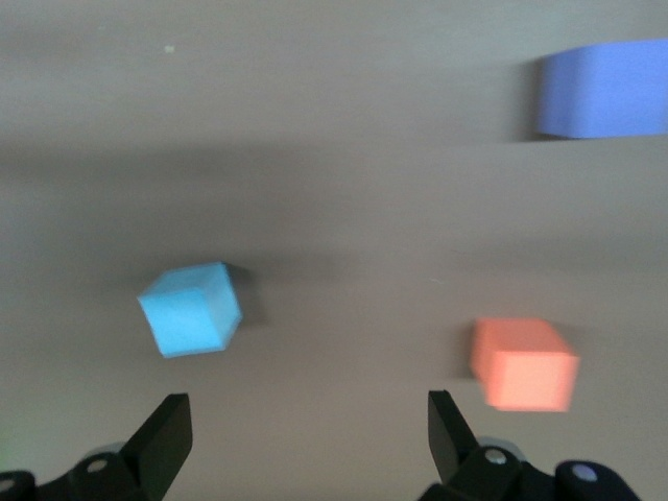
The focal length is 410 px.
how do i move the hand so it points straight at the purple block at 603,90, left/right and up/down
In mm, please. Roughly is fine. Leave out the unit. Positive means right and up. [192, 156]
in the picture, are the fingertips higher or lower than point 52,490 higher
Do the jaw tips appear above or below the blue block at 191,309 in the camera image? below
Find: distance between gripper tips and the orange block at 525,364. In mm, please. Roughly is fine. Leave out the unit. 261
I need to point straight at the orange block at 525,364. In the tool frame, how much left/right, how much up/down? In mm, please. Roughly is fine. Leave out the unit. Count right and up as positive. [178, -61]
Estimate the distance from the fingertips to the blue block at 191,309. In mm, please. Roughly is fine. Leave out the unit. 213
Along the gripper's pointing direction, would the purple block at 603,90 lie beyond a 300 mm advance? no
